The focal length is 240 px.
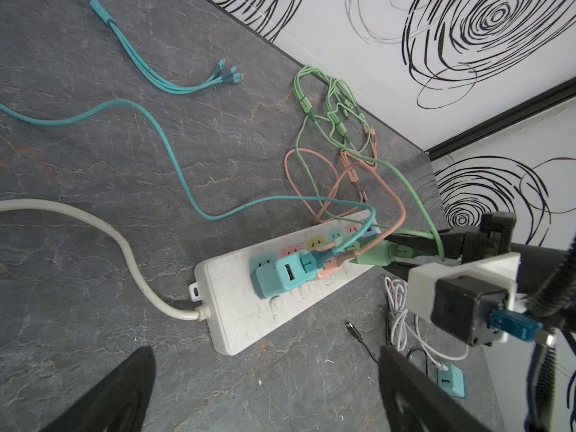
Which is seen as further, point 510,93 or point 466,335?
point 510,93

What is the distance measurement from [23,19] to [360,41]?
49.4cm

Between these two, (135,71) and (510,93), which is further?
(510,93)

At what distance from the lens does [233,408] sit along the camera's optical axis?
0.211 m

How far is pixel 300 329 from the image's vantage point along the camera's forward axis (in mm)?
283

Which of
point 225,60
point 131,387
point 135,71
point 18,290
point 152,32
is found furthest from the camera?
point 225,60

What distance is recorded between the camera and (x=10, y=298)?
14.0 cm

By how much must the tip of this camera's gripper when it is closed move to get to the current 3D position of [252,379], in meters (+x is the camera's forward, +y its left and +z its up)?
(0.136, 0.027, -0.097)

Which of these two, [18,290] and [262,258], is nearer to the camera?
[18,290]

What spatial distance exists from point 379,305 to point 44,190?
0.429 meters

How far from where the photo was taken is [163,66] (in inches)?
10.40

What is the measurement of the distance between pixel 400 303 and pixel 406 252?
0.681ft

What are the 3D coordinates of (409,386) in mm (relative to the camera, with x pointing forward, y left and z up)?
(77, -37, -49)

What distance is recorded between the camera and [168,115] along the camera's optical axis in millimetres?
251

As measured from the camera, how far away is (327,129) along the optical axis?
45.1 centimetres

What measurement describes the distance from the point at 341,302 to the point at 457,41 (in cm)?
53.0

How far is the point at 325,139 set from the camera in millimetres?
439

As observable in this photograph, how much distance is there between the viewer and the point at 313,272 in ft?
0.708

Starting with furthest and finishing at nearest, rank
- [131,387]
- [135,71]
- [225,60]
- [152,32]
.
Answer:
1. [225,60]
2. [152,32]
3. [135,71]
4. [131,387]

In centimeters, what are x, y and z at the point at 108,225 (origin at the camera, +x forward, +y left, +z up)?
(18.4, 14.8, -0.8)

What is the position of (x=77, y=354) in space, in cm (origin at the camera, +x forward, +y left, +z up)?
(15.4, 14.7, -9.0)

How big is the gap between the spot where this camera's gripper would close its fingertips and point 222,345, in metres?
0.123

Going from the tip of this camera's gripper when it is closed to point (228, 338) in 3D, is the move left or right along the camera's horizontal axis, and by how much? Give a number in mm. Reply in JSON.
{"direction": "left", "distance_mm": 41}

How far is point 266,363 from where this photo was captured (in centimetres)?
24.4

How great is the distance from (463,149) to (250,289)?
2.702 ft

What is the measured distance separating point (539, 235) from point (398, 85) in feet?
1.554

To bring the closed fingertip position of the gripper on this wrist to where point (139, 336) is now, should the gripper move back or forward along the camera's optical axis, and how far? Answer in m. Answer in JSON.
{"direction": "forward", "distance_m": 0.086}
